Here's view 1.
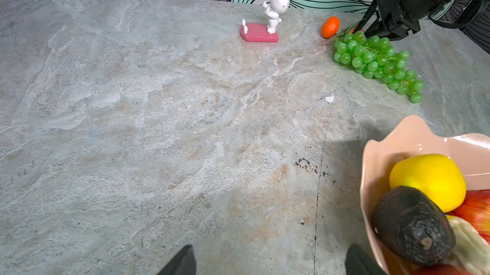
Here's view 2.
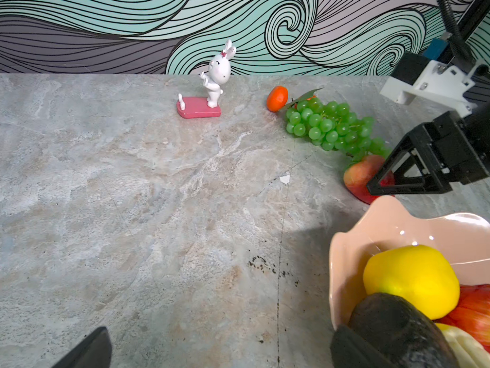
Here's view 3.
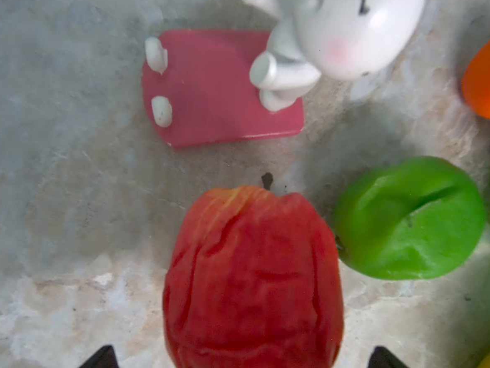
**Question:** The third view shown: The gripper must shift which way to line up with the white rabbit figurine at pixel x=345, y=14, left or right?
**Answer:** Right

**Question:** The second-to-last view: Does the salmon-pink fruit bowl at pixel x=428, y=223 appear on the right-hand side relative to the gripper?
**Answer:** Yes

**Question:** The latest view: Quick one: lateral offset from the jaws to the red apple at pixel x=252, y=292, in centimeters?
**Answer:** 0.4 cm right

